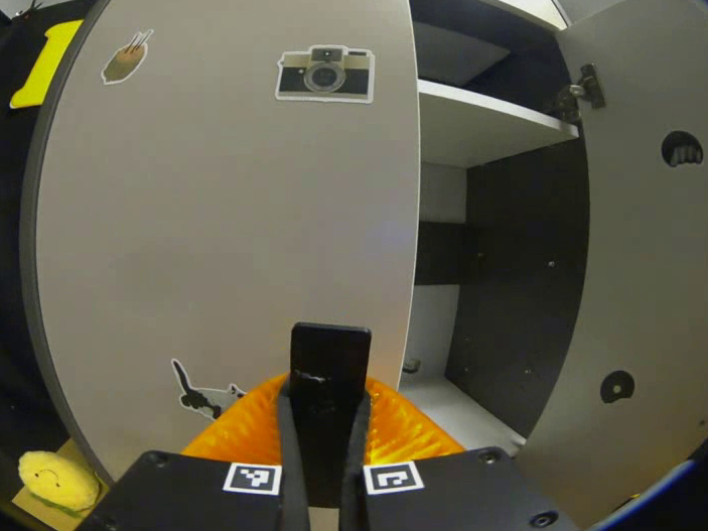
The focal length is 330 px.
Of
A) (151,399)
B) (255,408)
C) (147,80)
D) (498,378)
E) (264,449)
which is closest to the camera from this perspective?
(264,449)

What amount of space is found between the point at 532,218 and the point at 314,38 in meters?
0.345

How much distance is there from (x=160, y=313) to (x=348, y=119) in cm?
17.4

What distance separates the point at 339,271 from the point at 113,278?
14.3cm

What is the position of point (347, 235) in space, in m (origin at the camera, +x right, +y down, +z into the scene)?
(-0.003, -0.019, 0.178)

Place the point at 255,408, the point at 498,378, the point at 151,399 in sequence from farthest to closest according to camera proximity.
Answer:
1. the point at 498,378
2. the point at 151,399
3. the point at 255,408

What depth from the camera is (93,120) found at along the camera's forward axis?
141 millimetres

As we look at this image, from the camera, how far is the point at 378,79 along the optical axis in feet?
0.541

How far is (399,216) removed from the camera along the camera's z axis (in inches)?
7.00

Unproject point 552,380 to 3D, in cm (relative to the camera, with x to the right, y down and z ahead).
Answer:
(24.2, 16.2, 31.4)

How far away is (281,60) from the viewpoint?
158mm

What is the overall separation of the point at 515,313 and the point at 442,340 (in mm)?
178

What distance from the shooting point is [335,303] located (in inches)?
7.11

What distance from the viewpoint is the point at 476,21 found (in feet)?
0.838

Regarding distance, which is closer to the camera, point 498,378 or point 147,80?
point 147,80

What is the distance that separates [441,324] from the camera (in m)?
0.547

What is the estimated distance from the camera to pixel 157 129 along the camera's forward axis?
15.3cm

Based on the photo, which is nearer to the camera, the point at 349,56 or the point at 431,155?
the point at 349,56

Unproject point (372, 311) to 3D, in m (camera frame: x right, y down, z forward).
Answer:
(0.011, 0.030, 0.183)

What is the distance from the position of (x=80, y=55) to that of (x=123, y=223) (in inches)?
6.64

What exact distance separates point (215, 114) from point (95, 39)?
0.152m

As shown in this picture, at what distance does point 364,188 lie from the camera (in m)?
0.174

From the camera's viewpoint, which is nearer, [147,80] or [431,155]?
[147,80]
